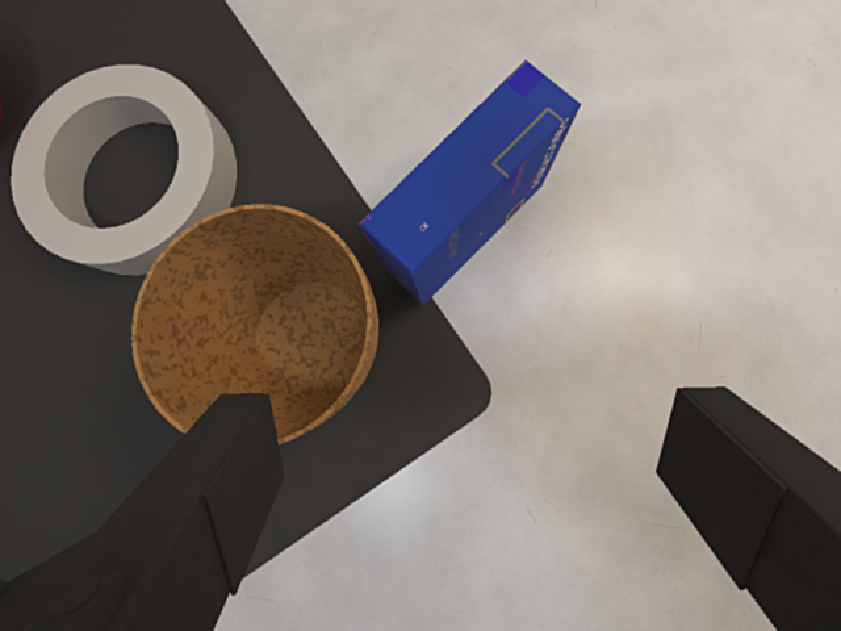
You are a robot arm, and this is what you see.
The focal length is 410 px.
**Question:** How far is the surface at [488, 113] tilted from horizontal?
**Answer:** 0 degrees

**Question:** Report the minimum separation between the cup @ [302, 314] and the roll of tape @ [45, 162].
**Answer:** 0.045 meters

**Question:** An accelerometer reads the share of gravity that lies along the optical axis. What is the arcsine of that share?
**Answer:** 81 degrees

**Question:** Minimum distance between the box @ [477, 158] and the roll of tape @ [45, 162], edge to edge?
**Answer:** 0.099 meters

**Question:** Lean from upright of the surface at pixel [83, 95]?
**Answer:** 90 degrees

